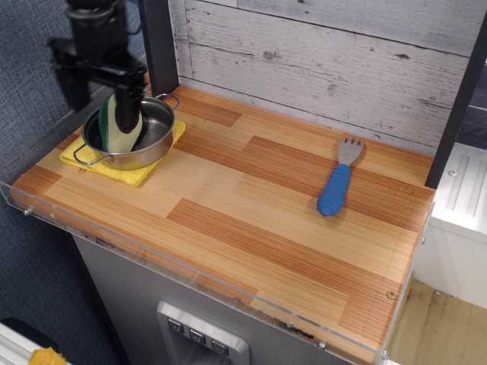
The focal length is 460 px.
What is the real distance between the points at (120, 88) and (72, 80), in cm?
5.9
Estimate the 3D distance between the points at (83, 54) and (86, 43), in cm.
1.3
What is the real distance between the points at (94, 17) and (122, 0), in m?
0.043
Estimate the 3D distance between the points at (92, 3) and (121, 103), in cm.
9.0
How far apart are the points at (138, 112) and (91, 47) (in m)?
0.081
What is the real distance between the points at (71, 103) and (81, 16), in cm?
10.6
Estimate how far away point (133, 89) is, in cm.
42.3
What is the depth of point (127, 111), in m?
0.432
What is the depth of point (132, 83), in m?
0.418
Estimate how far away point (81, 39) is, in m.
0.398
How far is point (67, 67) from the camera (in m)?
0.432
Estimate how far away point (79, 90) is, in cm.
45.5
